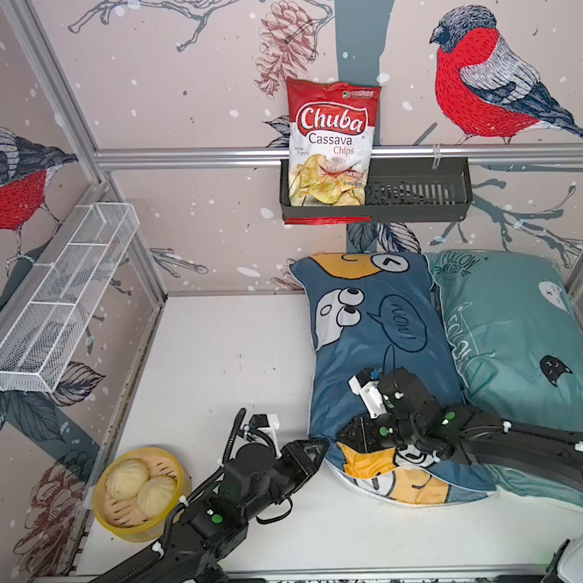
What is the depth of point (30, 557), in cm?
76.9
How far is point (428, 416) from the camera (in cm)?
67.0
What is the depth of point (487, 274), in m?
1.089
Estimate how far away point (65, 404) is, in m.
0.876
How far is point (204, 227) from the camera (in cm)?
111.0
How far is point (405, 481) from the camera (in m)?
0.861
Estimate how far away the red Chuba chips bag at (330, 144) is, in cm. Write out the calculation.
Physical span ~ 23.8 cm
Opposite edges: (326, 206), (334, 81)
Span in the image = sqrt((334 - 326)**2 + (206 - 81)**2) = 125 px
Focal length ~ 430 px
Distance from the camera = focal length * physical span / span in the image = 430 * 23.8 / 125 = 81.9 cm
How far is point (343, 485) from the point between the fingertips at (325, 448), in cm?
8.7
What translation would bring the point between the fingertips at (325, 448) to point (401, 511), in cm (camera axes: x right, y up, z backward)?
14.7, -13.5, -4.0
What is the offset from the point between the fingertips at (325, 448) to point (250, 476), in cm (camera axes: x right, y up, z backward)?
-9.8, 1.6, 20.1
